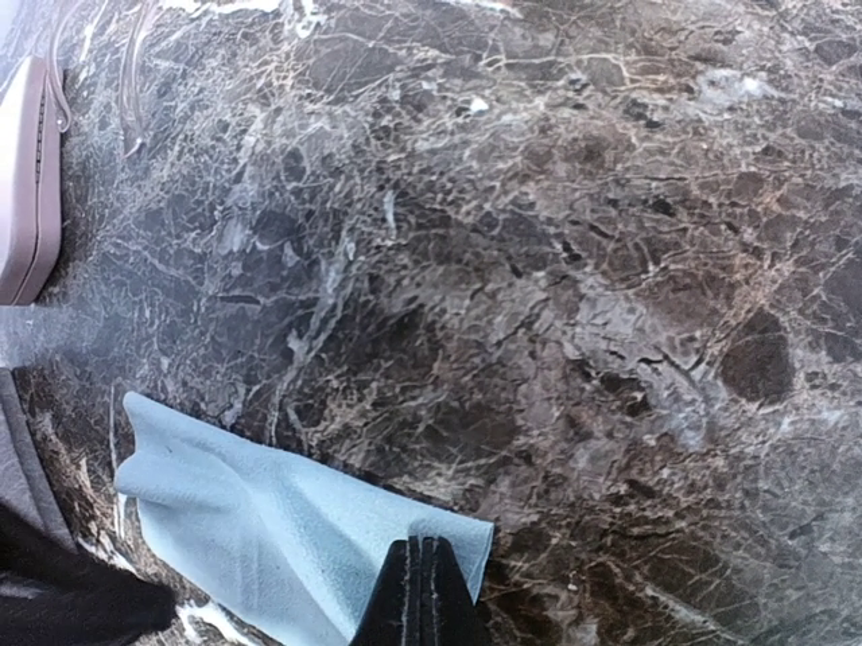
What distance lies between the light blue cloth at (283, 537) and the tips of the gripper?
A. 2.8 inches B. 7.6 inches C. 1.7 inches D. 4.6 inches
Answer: C
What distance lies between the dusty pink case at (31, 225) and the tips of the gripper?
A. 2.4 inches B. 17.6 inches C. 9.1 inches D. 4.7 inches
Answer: C
